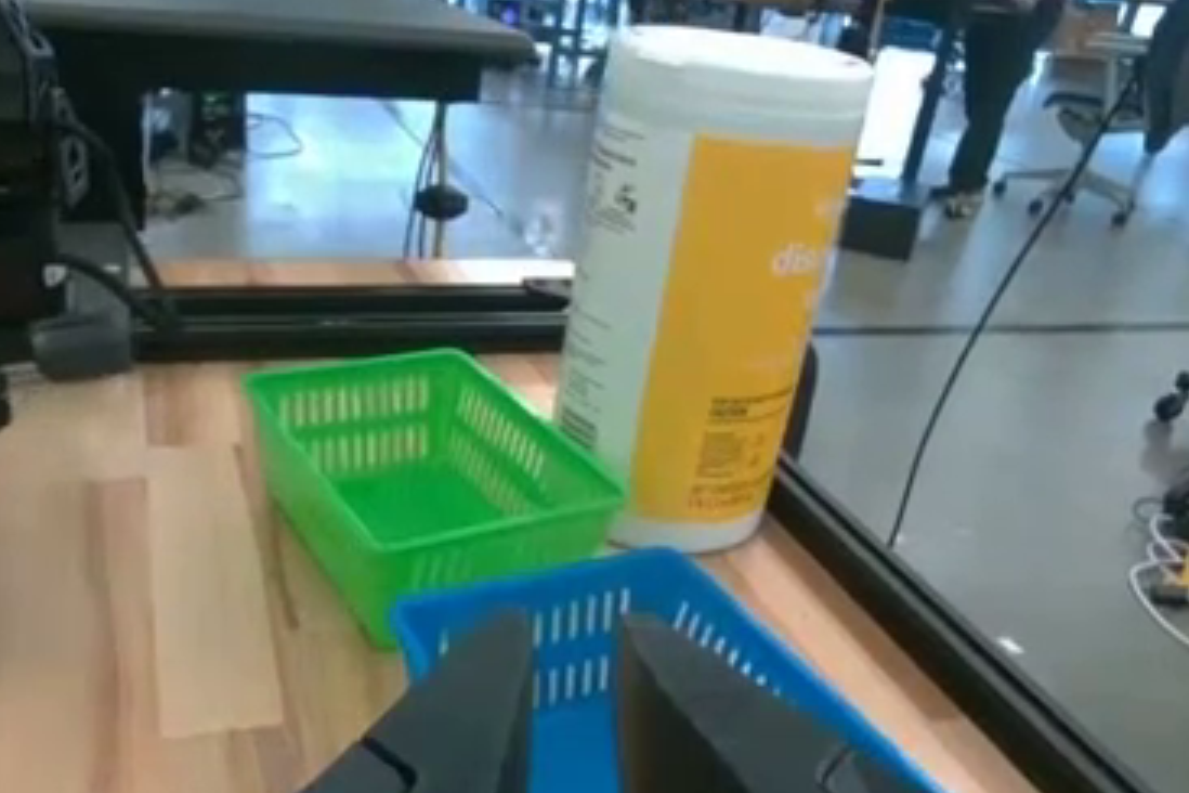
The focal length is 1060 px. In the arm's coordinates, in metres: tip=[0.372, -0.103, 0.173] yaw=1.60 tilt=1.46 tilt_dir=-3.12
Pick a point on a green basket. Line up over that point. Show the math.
Green basket: at (440, 495)
Going straight down, the gripper lands: below the picture
Gap right in the picture ≈ -0.019 m
Gap up in the picture ≈ 0.353 m
Picture right, in the arm's axes = (cos(yaw), sin(yaw)) = (cos(1.60), sin(1.60)) = (-0.029, 1.000)
Picture up, in the arm's axes = (-sin(yaw), cos(yaw)) = (-1.000, -0.029)
Move = gap right × picture right + gap up × picture up = -0.019 × (-0.029, 1.000) + 0.353 × (-1.000, -0.029) = (-0.352, -0.029) m
New position = tip + move = (0.372, -0.103) + (-0.352, -0.029) = (0.020, -0.132) m
Distance to move = √((-0.352)² + (-0.029)²) = 0.353 m
Lined up to begin with (within 0.02 m)? 0.353 ≥ 0.02, so no
